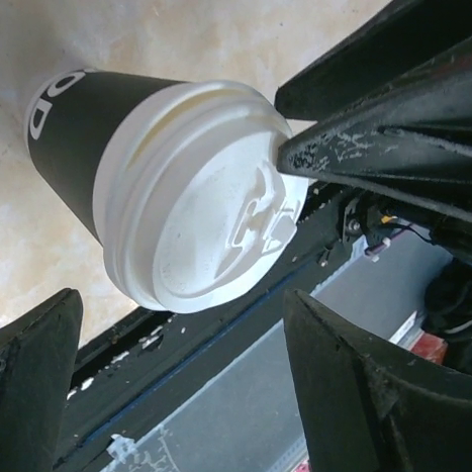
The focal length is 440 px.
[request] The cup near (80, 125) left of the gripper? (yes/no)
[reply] yes
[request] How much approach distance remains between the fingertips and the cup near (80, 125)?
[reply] Roughly 6.3 cm ahead of the tips.
